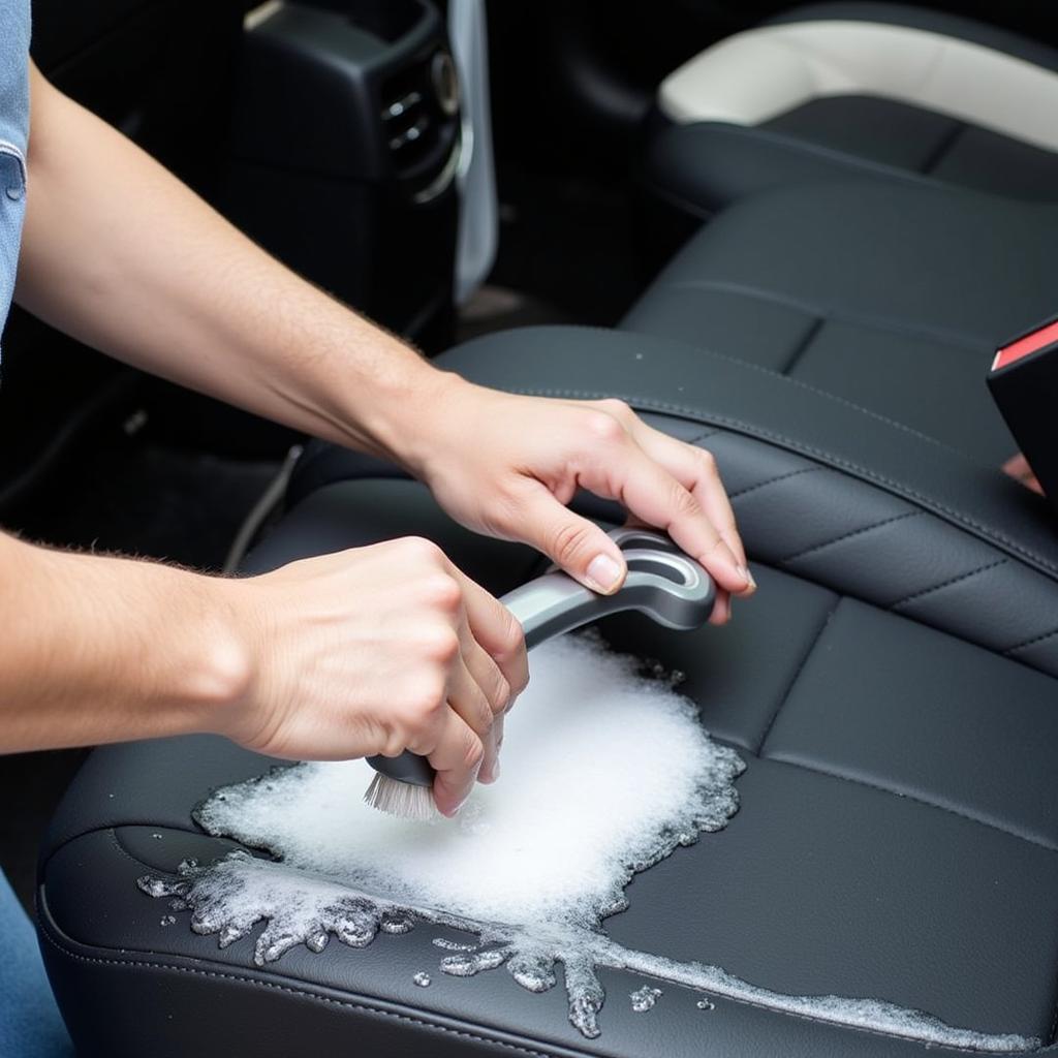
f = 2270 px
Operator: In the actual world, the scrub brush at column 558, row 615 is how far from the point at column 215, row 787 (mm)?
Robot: 196
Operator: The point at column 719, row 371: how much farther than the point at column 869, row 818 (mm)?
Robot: 228
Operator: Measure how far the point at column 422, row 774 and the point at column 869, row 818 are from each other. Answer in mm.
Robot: 237
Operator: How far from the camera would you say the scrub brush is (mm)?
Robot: 1174
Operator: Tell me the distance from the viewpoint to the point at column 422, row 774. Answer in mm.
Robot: 1074
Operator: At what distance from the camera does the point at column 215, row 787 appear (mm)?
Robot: 1147
